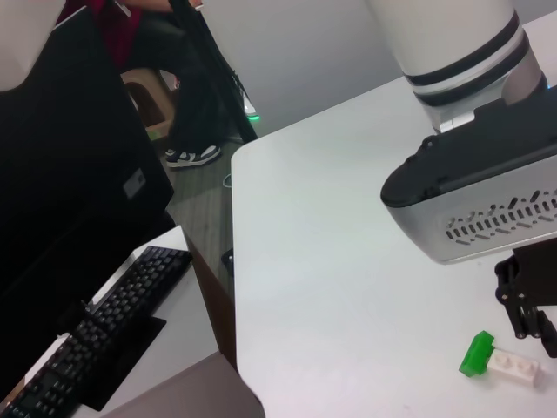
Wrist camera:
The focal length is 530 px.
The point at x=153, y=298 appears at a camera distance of 0.885 m.
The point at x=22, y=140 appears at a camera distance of 0.664 m.
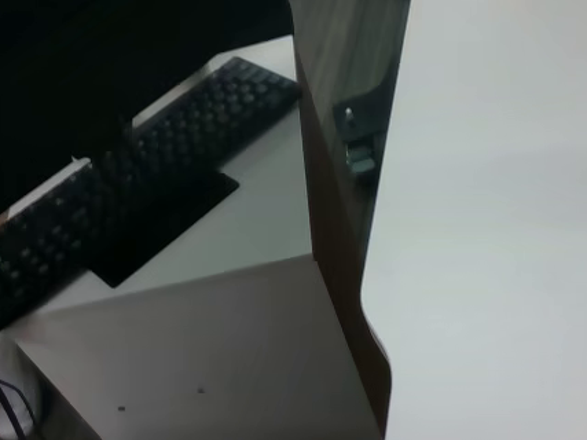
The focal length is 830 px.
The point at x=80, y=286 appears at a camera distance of 0.813 m.
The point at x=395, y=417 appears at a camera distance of 0.393 m.
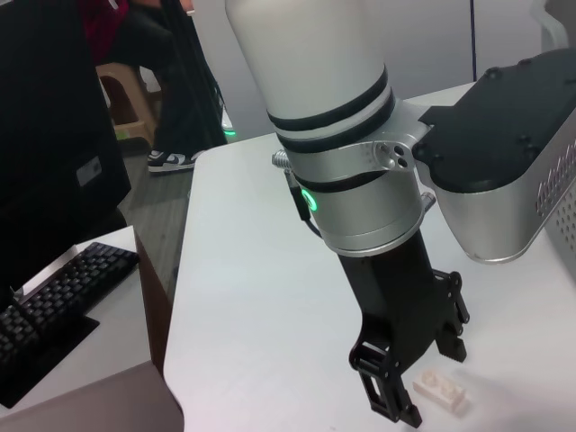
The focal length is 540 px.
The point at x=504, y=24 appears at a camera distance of 0.800 m.
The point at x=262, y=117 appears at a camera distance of 0.830 m.
